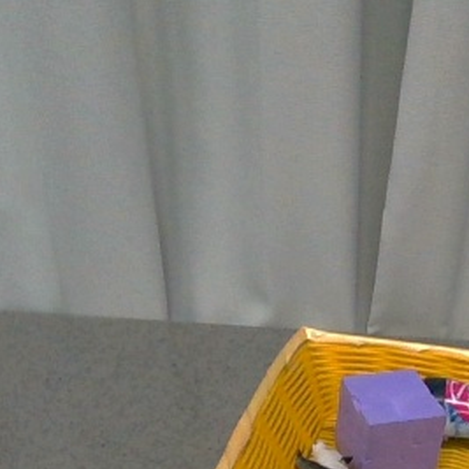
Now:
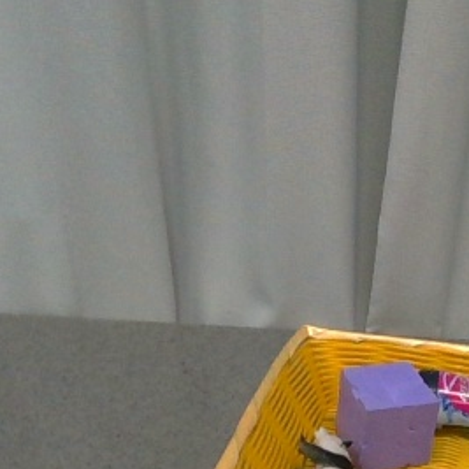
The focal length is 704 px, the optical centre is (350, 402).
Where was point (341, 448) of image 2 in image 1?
[341, 464]
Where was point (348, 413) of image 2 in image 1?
[349, 426]
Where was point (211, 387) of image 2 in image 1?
[203, 391]
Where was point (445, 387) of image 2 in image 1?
[452, 396]
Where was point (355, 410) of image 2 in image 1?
[356, 423]
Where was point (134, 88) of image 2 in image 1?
[121, 71]
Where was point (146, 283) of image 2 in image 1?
[136, 279]
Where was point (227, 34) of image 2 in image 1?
[221, 13]
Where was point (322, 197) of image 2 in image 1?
[322, 190]
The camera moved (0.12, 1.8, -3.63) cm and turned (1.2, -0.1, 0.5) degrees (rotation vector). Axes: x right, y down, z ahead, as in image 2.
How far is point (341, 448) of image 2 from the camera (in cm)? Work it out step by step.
Same point in image 1: (341, 464)
Lens distortion: small
Corrected for the turn = (341, 464) rotated by (-1.2, 0.1, -0.5) degrees = (343, 479)
Disparity in y = 479 - 448 = 31 px
Pixels from centre = 479 - 402 = 77 px
Depth = (focal length * move down - pixels from centre * move ahead) / disparity = (704 * 1.8 - 77 * (-3.63)) / 31 = (1267.2 - (-279.51)) / 31 = 1546.71 / 31 = 49.9 cm
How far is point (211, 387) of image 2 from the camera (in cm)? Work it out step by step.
Same point in image 1: (203, 391)
Lens distortion: small
Corrected for the turn = (203, 391) rotated by (-1.2, 0.1, -0.5) degrees = (204, 407)
Disparity in y = 407 - 387 = 20 px
Pixels from centre = 407 - 402 = 5 px
Depth = (focal length * move down - pixels from centre * move ahead) / disparity = (704 * 1.8 - 5 * (-3.63)) / 20 = (1267.2 - (-18.15)) / 20 = 1285.35 / 20 = 64.3 cm
